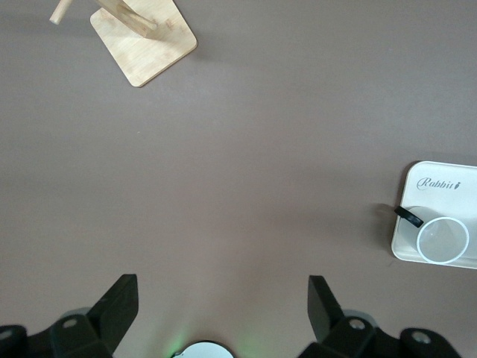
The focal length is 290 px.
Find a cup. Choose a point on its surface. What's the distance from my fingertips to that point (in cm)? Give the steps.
Where the fingertips would meet: pixel (222, 291), depth ≈ 16.4 cm
Cup: pixel (443, 240), depth ≈ 55.6 cm
Ahead = object depth - fingertip depth = 55.6 - 16.4 = 39.2 cm
Right of the fingertips ≈ 40.3 cm
Down from the fingertips ≈ 5.1 cm
Straight-line distance = √(ahead² + right² + down²) = √(39.2² + 40.3² + 5.1²) = 56.5 cm
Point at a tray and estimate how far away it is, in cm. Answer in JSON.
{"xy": [432, 190], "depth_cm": 60.7}
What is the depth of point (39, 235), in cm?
67.0
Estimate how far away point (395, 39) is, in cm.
55.7
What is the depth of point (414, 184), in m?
0.60
